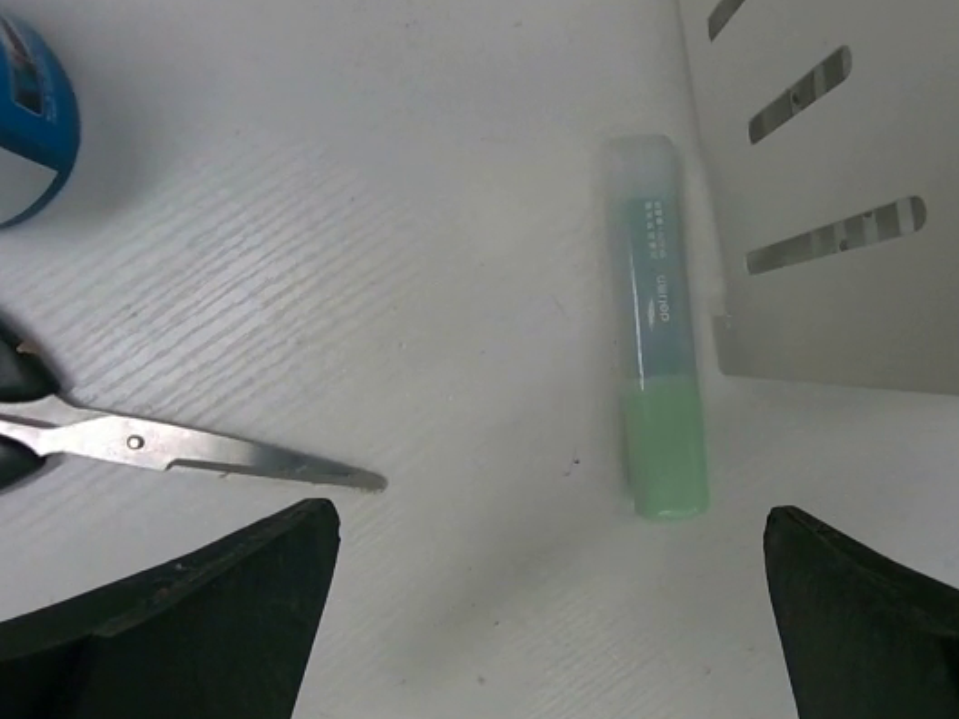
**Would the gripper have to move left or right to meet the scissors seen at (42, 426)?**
Left.

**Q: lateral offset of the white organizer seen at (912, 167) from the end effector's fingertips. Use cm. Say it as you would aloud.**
Right six centimetres.

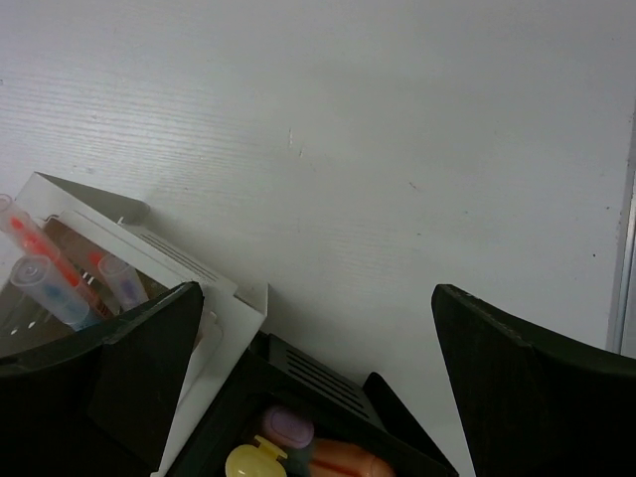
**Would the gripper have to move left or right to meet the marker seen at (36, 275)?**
Left.

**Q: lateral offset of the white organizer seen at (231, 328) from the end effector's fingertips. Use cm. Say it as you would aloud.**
Left three centimetres.

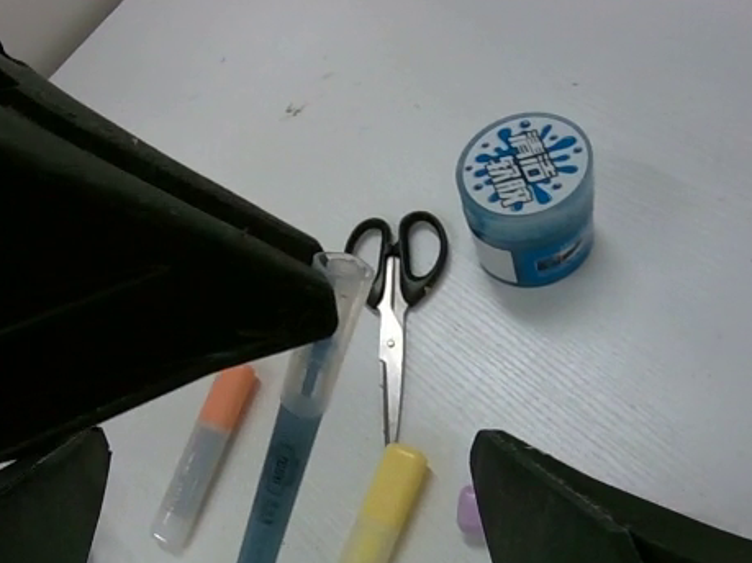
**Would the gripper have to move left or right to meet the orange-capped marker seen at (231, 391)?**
Left.

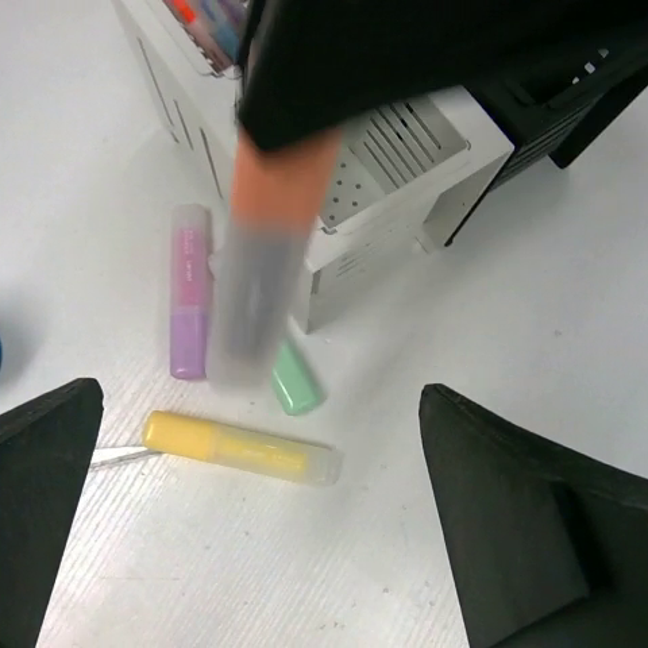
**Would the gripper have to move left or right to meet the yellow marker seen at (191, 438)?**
Left.

